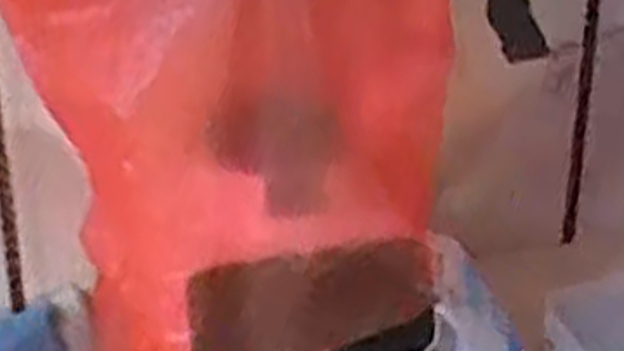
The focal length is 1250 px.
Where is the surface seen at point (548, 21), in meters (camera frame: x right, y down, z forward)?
(0.201, -0.132, 1.058)

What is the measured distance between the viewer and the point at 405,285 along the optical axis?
888 millimetres

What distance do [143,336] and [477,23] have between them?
383 millimetres

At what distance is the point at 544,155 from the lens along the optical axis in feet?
3.74

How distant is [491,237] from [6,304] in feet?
1.45

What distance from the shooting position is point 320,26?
33.71 inches

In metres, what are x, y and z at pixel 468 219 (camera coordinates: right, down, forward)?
(0.146, 0.041, 1.165)

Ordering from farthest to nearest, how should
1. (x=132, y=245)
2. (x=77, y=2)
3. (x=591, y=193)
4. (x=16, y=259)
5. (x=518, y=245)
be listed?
(x=591, y=193), (x=518, y=245), (x=16, y=259), (x=132, y=245), (x=77, y=2)

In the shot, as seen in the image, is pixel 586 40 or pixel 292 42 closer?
pixel 292 42

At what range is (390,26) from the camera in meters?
0.87

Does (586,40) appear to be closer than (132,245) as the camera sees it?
No

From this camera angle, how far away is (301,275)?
2.846ft

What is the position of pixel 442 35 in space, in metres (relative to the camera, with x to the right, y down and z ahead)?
(0.094, -0.101, 0.898)

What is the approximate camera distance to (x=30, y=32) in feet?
2.75

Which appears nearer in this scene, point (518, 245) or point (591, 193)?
point (518, 245)

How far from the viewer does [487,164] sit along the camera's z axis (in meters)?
1.14

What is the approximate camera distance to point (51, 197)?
103.7 cm

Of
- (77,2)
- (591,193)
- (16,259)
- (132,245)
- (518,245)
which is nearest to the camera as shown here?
(77,2)

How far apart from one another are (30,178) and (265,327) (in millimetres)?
259

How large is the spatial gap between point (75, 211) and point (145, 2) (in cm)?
28.5

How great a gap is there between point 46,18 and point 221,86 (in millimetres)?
120

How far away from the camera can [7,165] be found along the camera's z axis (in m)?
1.01

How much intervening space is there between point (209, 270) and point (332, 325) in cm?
10.0
